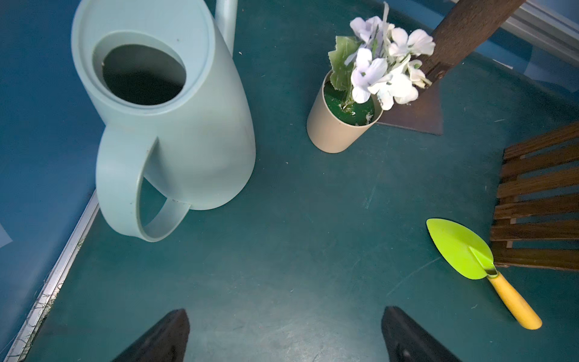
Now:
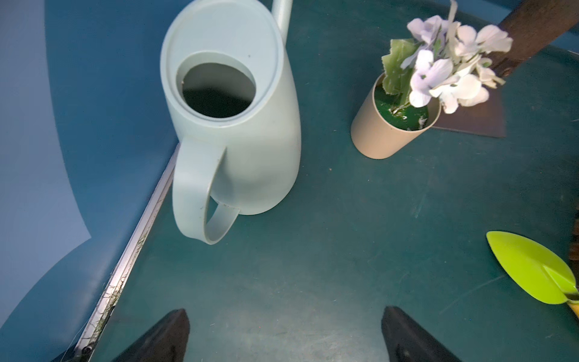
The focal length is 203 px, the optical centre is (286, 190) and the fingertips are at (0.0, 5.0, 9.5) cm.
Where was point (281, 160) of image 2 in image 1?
[228, 152]
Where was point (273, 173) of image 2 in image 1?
[220, 166]
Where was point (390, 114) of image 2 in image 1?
[340, 110]
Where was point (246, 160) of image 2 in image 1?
[185, 152]
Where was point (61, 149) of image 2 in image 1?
out of view
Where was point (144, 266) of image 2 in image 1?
[83, 270]
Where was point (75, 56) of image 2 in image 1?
out of view
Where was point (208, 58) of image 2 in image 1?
[131, 39]
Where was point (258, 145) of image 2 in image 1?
[194, 136]
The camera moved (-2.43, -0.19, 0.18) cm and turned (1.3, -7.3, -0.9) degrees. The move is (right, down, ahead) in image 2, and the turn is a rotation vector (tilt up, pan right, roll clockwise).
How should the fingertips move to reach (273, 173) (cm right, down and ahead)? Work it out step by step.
Match in image 1: (220, 166)
Lens distortion: small
With the camera's turn undone = (220, 166) rotated by (-1.3, 7.3, 0.9) degrees = (248, 171)
Shift in x = 248 - 273 = -25 px
Pixels from centre = 248 - 286 = -38 px
Depth = (focal length * move right - pixels from centre * move ahead) / shift = (203 * (-2.43) - (-38) * 0.18) / (-25) = (-493.29 - (-6.84)) / (-25) = -486.45 / (-25) = 19.5 cm
Right of the camera = (x - centre x) * depth / focal length = (273 - 286) * 19.5 / 203 = -1.2 cm
Down from the camera = (y - centre y) * depth / focal length = (173 - 190) * 19.5 / 203 = -1.6 cm
Offset = (right, down, depth) - fingertips = (-1.2, -1.6, 19.5) - (0.0, 5.0, 9.5) = (-1.2, -6.6, 10.0) cm
Between the fingers? no
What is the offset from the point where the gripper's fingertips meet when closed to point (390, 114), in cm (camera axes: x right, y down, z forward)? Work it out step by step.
Match in image 1: (340, 110)
Lens distortion: small
With the camera's turn undone = (340, 110) rotated by (-1.3, 7.3, 0.9) degrees = (369, 113)
Shift in x = 369 - 390 = -21 px
Pixels from centre = 369 - 286 = 83 px
Depth = (focal length * move right - pixels from centre * move ahead) / shift = (203 * (-2.43) - 83 * 0.18) / (-21) = (-493.29 - 14.94) / (-21) = -508.23 / (-21) = 24.2 cm
Right of the camera ~ 12.4 cm
Down from the camera ~ -8.5 cm
Offset = (right, down, depth) - fingertips = (12.4, -8.5, 24.2) - (0.0, 5.0, 9.5) = (12.4, -13.5, 14.7) cm
Between the fingers? no
